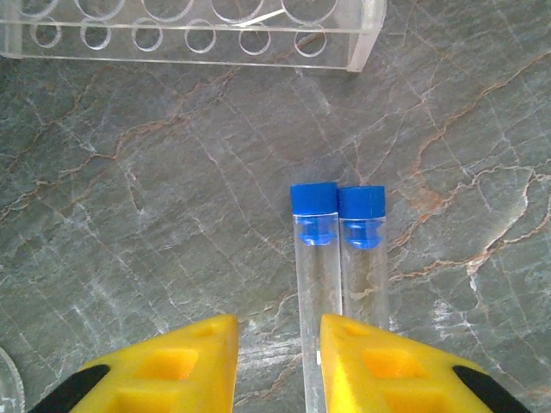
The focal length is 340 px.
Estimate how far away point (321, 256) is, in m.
0.121
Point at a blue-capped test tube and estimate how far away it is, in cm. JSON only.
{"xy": [312, 200], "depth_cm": 11.0}
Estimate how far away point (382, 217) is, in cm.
11.0
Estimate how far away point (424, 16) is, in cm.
11.4
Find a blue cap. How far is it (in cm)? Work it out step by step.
Pixel: (360, 202)
Edge pixels: (338, 202), (385, 202)
Apparent span = 385 - 338 = 47 px
Real span ~ 1.5 cm
Distance = focal length * real span / apparent span = 340 * 1.5 / 47 = 10.9 cm
